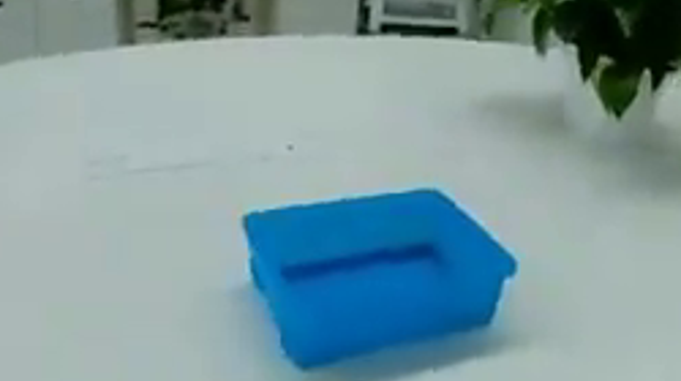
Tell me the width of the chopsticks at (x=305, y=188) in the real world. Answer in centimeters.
no chopsticks in this image
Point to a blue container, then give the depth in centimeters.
(x=374, y=276), 42.1 cm
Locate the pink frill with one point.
no pink frill visible
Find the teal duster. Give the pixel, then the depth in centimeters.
teal duster not visible
